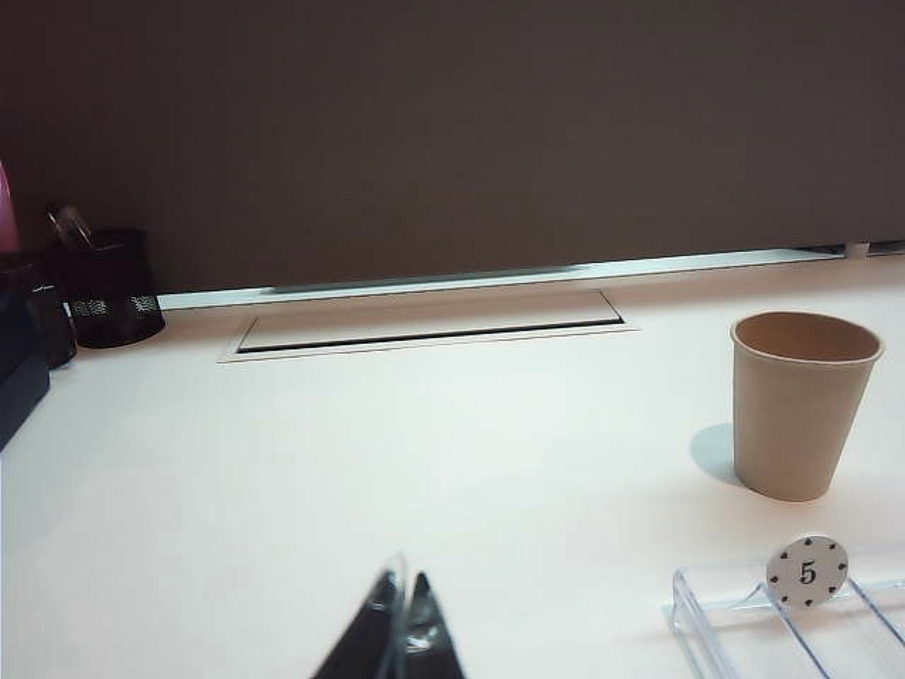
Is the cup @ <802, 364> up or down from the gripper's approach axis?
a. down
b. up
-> a
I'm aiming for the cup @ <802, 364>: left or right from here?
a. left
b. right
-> b
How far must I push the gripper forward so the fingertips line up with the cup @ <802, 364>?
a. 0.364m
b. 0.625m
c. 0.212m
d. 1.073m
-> c
